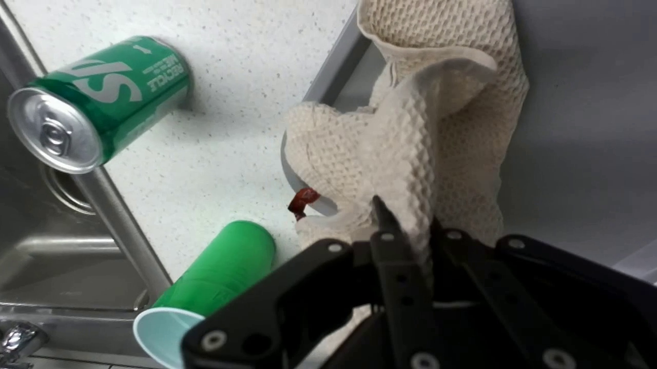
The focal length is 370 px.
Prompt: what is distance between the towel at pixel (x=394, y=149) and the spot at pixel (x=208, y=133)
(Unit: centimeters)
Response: approx 21.8cm

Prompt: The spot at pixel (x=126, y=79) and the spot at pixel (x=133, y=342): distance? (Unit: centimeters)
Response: 47.0cm or so.

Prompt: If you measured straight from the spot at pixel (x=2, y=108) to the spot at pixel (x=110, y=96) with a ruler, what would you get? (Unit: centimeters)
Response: About 41.7cm.

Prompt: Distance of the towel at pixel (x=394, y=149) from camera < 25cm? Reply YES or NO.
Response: YES

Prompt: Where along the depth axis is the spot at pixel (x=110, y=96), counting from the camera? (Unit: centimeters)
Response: Somewhere near 21.4cm.

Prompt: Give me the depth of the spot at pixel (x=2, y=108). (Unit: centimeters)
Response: 49.3cm from the camera.

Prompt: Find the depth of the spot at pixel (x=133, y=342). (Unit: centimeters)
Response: Estimated at 55.0cm.

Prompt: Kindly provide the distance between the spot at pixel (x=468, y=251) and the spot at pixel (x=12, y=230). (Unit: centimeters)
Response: Close to 79.2cm.

